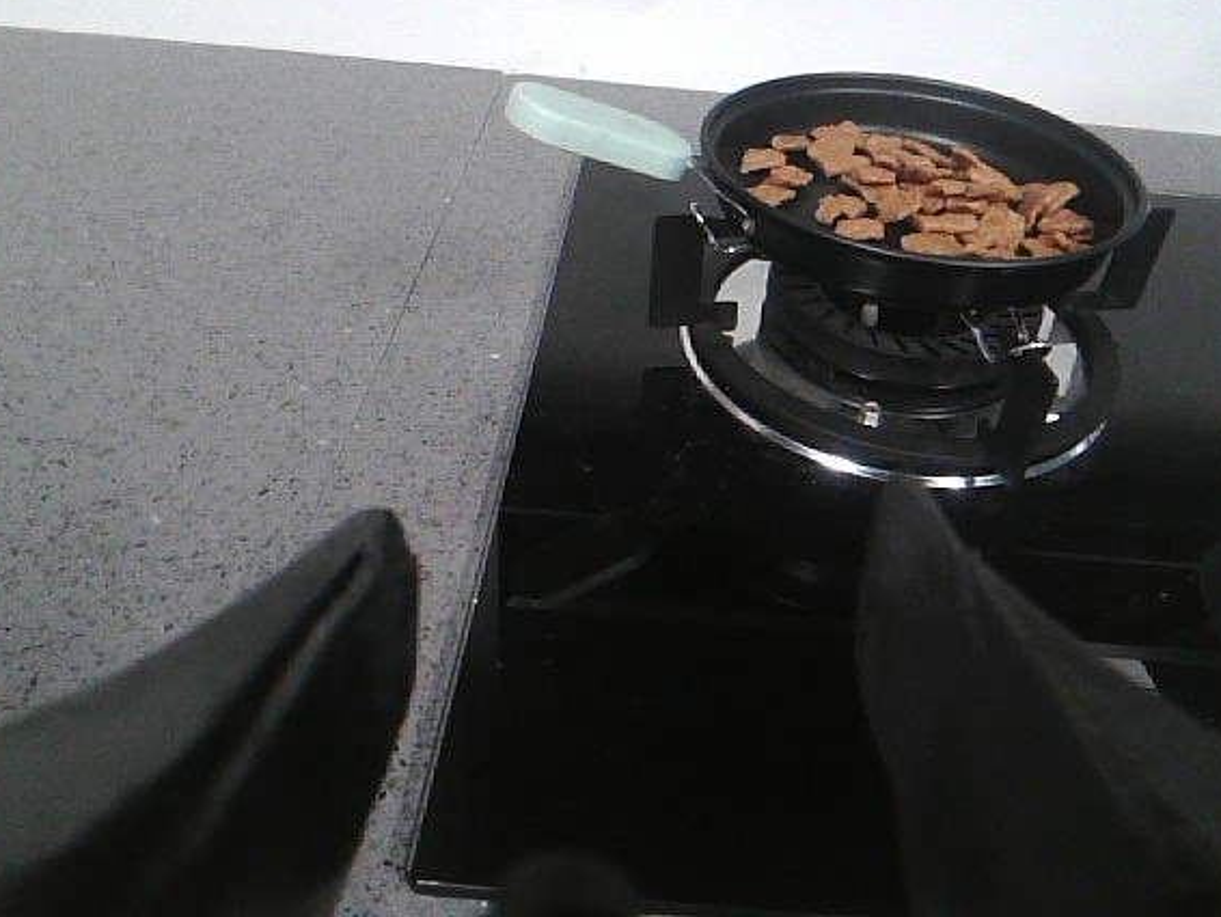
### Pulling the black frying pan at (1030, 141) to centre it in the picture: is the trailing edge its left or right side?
right

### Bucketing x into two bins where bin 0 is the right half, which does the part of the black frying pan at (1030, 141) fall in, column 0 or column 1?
column 0

